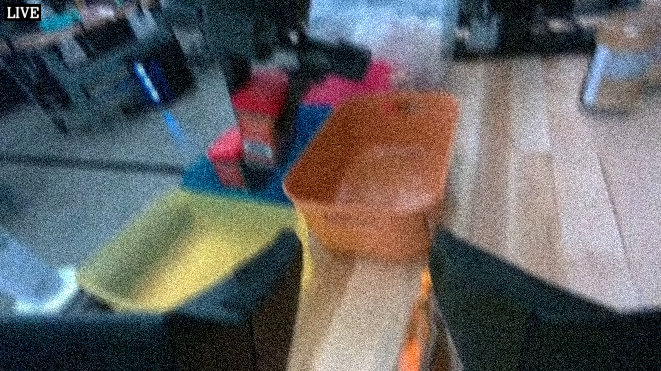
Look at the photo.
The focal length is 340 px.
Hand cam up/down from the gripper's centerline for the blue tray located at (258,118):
Up.
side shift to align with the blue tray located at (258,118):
8 centimetres to the left.
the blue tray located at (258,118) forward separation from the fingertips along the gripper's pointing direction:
22 centimetres.
